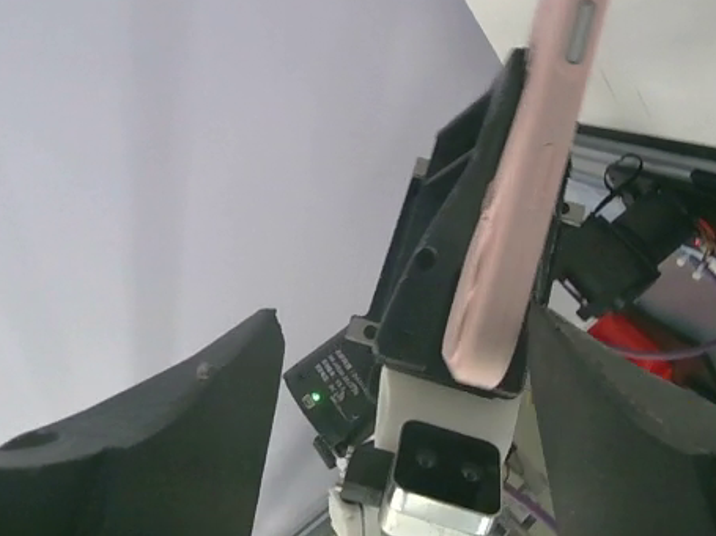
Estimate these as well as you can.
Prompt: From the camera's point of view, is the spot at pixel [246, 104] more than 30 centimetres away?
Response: yes

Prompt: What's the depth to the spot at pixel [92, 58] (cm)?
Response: 70.5

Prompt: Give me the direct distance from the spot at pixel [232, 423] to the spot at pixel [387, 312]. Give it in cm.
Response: 13.6

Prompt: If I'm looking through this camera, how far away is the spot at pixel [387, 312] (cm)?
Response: 23.0

